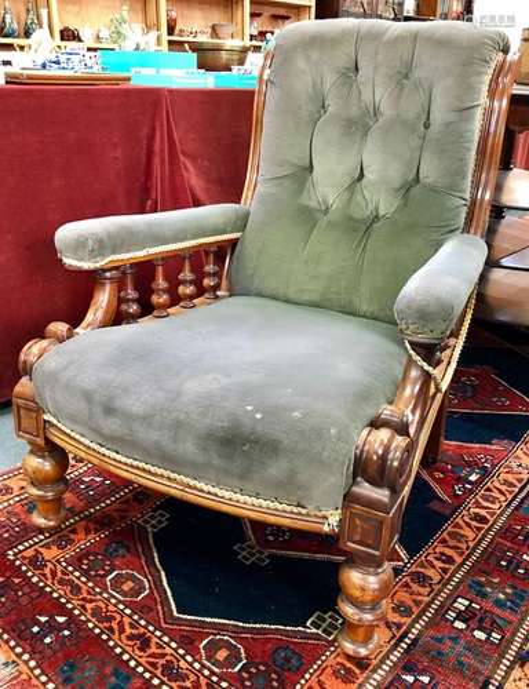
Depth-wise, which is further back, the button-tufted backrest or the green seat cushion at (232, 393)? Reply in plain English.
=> Depth comparison of the button-tufted backrest and the green seat cushion at (232, 393): the farther is the button-tufted backrest.
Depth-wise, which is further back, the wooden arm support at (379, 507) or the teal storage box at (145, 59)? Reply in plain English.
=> Depth comparison of the wooden arm support at (379, 507) and the teal storage box at (145, 59): the farther is the teal storage box.
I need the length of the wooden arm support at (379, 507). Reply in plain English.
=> The longest visible dimension of the wooden arm support at (379, 507) is 1.7 ft.
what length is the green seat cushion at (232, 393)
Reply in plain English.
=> The longest side of the green seat cushion at (232, 393) is approximately 2.0 ft.
